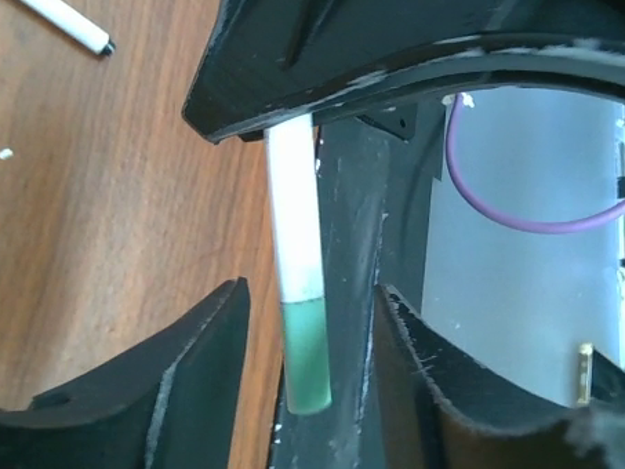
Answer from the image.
20 centimetres — is the point at column 346, row 391 closer than that to the camera? Write 1 for yes and 0 for no. 0
Identify whichever of the point at column 283, row 429 and the green cap near column 306, row 356 lies farther from the camera. the point at column 283, row 429
How far away does the point at column 140, row 298 sit from the point where this was shot? 25.7 centimetres
What's the camera's distance to the point at column 185, row 356? 9.2 centimetres
Need depth of the point at column 418, row 149 from the camera. 40.6 centimetres
please estimate depth for the point at column 162, row 440 7.6 centimetres
